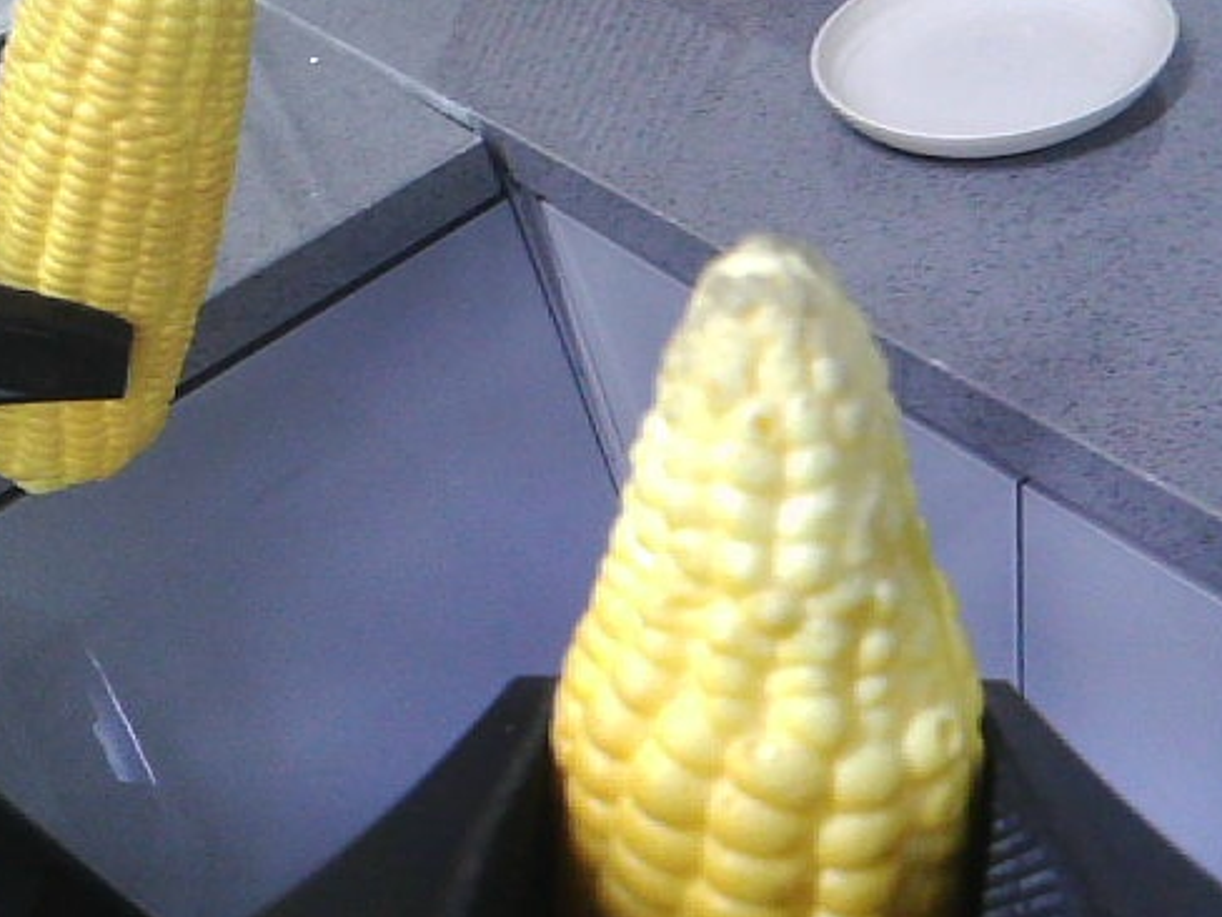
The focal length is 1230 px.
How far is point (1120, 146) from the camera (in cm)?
65.9
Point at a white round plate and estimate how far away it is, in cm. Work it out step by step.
Pixel: (985, 53)
Opposite edges: (812, 53), (1170, 53)
Apparent size = 1170 - 812 = 358 px
Real size ≈ 20.9 cm
Depth = focal length × real size / apparent size = 1230 × 20.9 / 358 = 71.8 cm
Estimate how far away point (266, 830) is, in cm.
90.5
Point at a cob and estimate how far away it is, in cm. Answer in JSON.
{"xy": [770, 750], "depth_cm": 9.0}
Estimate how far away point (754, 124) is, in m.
0.737
